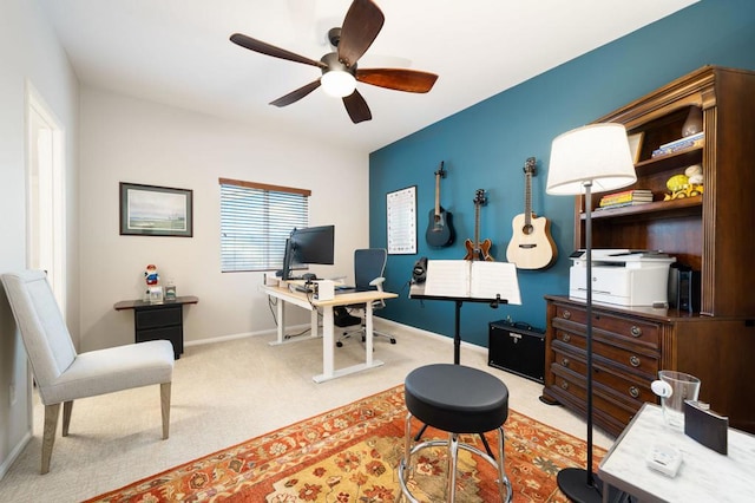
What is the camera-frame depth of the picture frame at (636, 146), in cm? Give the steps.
Edges: (641, 132), (635, 164)
Actual size parallel to the image plane: about 22.1 cm
Size in pixels = sqrt((641 - 635)^2 + (164 - 132)^2) = 33 px
Focal length: about 300 px
Distance = focal length * actual size / size in pixels = 300 * 22.1 / 33 = 200.9 cm
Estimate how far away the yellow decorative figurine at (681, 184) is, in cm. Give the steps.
Edges: (665, 183), (703, 183)
Actual size parallel to the image plane: about 21.7 cm
Size in pixels = 703 - 665 = 38 px
Distance = focal length * actual size / size in pixels = 300 * 21.7 / 38 = 171.3 cm
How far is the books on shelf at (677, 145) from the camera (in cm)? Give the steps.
Edges: (652, 154), (704, 138)
Actual size parallel to the image plane: about 30.4 cm
Size in pixels = sqrt((704 - 652)^2 + (154 - 138)^2) = 54 px
Distance = focal length * actual size / size in pixels = 300 * 30.4 / 54 = 168.9 cm
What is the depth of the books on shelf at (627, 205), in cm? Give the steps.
Edges: (594, 209), (653, 202)
Actual size parallel to the image plane: about 38.1 cm
Size in pixels = sqrt((653 - 594)^2 + (209 - 202)^2) = 59 px
Distance = focal length * actual size / size in pixels = 300 * 38.1 / 59 = 193.7 cm
